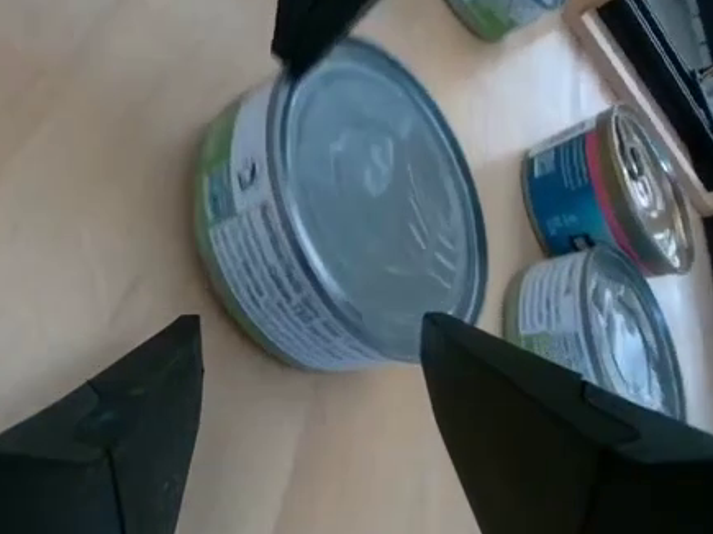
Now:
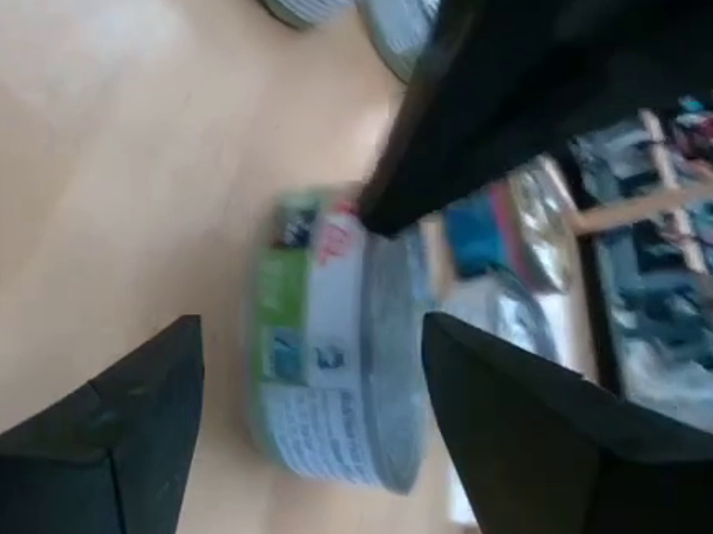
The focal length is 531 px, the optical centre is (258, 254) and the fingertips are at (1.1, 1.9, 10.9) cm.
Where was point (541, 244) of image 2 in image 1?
[651, 216]
